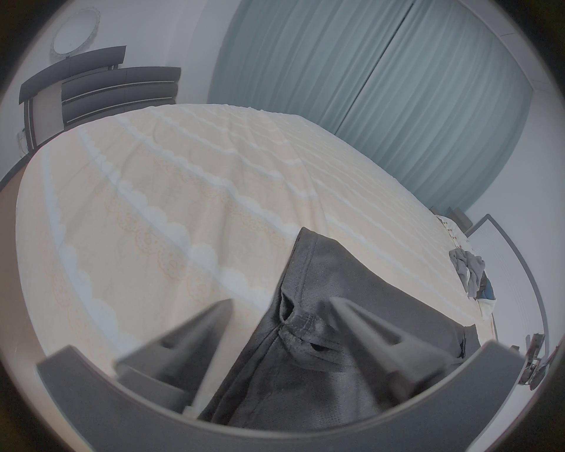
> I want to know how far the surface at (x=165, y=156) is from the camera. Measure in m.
~0.158 metres
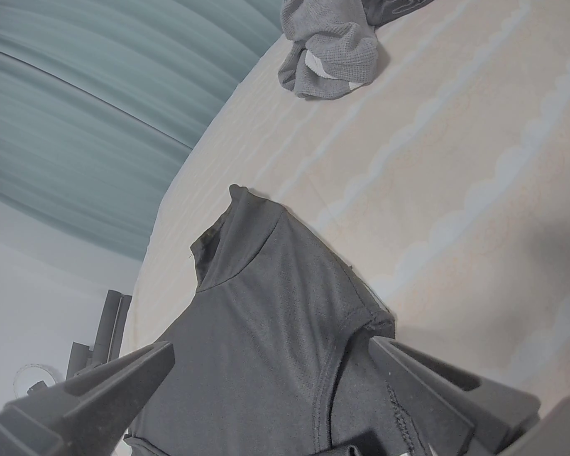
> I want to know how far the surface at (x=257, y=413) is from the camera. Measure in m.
~0.139 metres
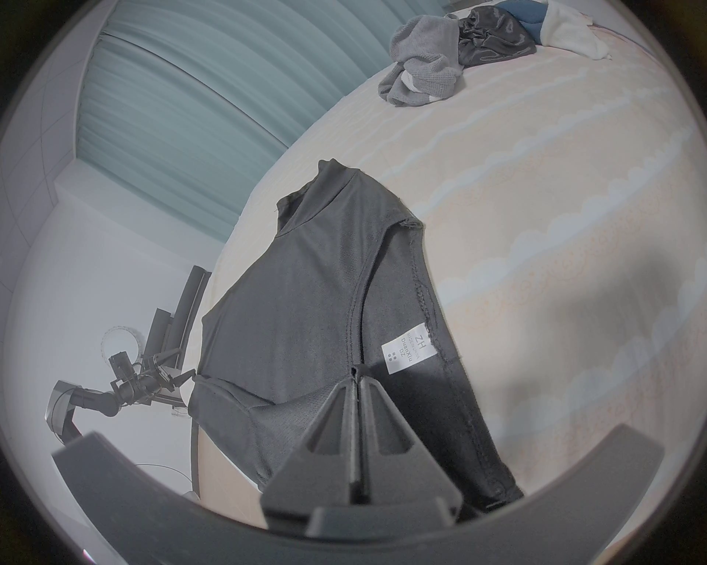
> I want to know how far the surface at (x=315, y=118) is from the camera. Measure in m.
~1.081 metres
